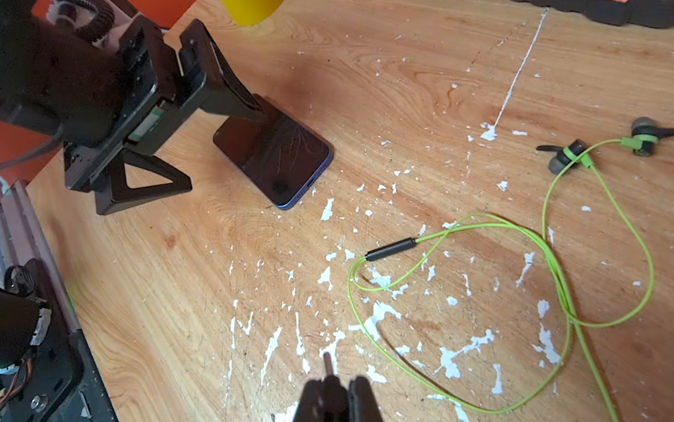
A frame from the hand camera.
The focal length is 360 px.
[request] Let me know the depth of the surface at (79, 305).
A) 0.387 meters
B) 0.249 meters
[reply] A
[request] Which of these is closer to the viewer: the surface at (594, 304) or the surface at (128, 417)?
A) the surface at (594, 304)
B) the surface at (128, 417)
[reply] A
[request] From where the camera stands, is the surface at (554, 358) or the surface at (124, 249) closer?
A) the surface at (124, 249)
B) the surface at (554, 358)
[reply] B
[request] Depth of the surface at (39, 399) from the viewer?
A) 0.331 meters
B) 0.198 meters
[reply] A
[request] Quick one: depth of the surface at (507, 66)?
A) 0.297 meters
B) 0.108 meters
C) 0.179 meters
[reply] A
